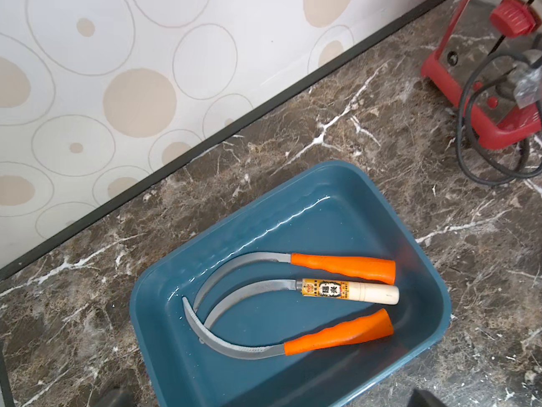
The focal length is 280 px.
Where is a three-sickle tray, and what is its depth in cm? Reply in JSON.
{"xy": [306, 203], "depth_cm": 42.7}
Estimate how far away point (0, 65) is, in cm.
29.7
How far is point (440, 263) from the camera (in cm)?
39.7
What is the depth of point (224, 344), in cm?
39.5
